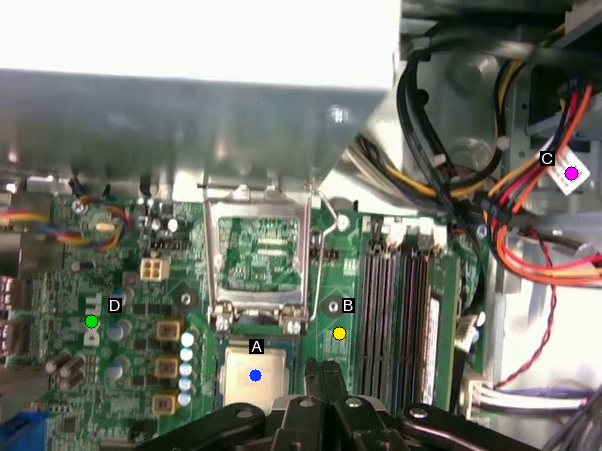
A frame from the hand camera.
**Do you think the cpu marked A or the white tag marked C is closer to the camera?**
the white tag

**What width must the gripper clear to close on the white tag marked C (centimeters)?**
about 1.4 cm

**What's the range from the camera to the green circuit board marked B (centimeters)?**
about 19.3 cm

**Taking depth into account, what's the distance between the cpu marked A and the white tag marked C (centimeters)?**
about 17.2 cm

